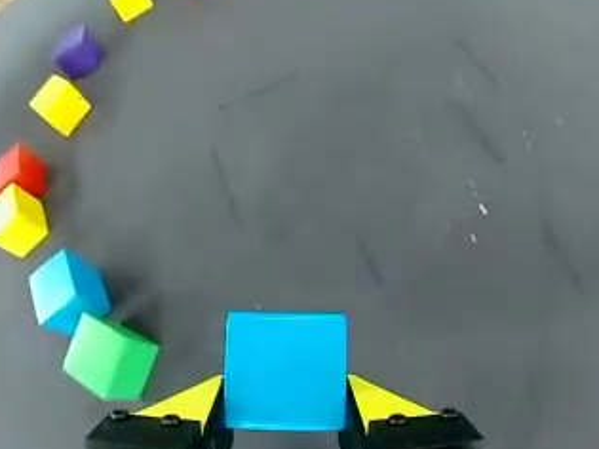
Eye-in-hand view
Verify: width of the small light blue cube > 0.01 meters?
Yes

